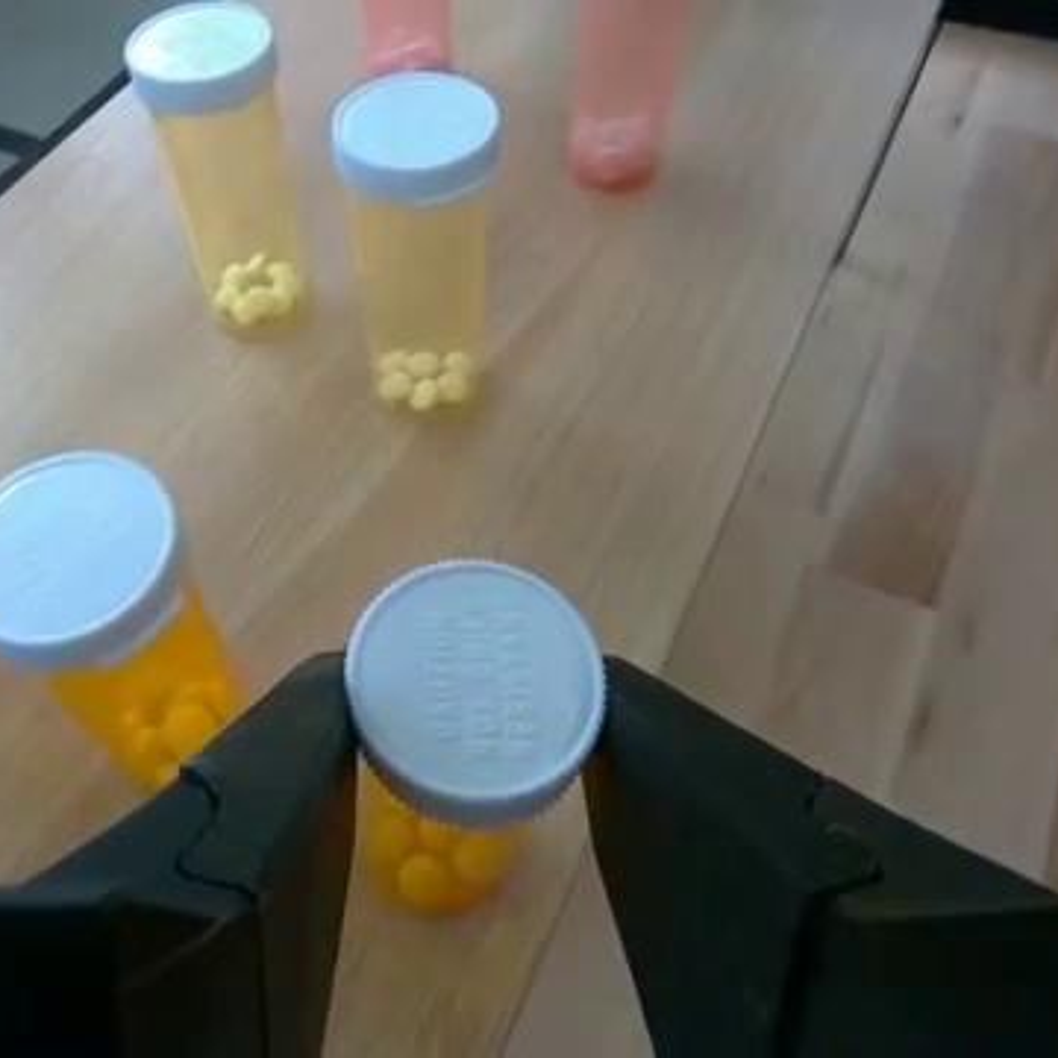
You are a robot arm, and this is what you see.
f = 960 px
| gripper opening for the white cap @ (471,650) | 2.5 cm. |
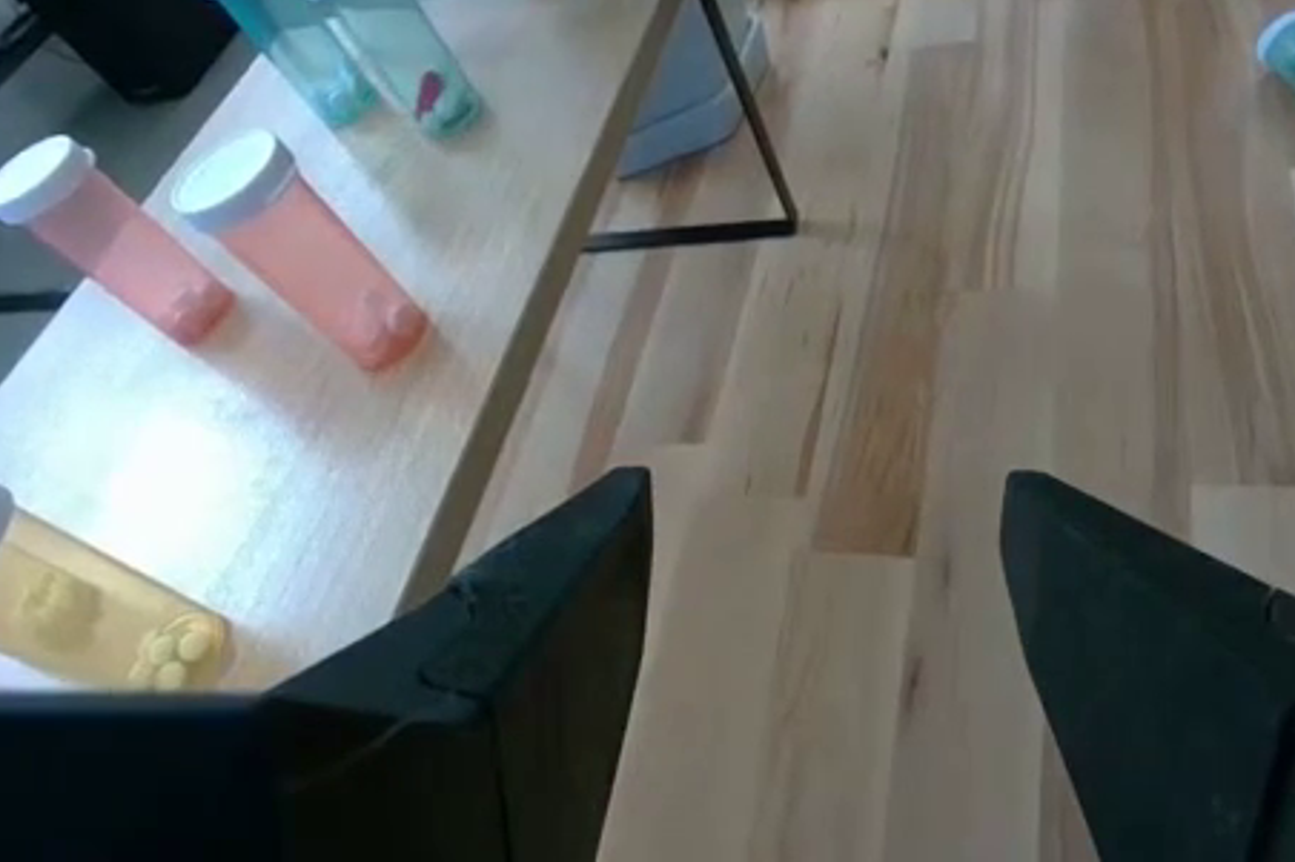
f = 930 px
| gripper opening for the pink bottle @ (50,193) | 2.3 cm. |
